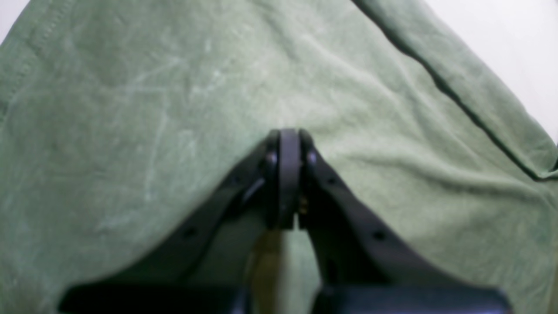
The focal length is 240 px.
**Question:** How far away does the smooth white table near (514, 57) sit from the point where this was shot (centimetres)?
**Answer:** 20.2 centimetres

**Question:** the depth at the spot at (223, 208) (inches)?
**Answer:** 2.8 inches

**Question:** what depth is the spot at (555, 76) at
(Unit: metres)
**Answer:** 0.224 metres

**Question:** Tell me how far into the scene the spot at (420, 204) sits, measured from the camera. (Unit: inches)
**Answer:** 6.5 inches

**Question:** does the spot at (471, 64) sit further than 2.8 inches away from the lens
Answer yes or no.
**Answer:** Yes

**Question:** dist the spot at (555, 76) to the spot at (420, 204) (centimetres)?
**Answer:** 21.3 centimetres

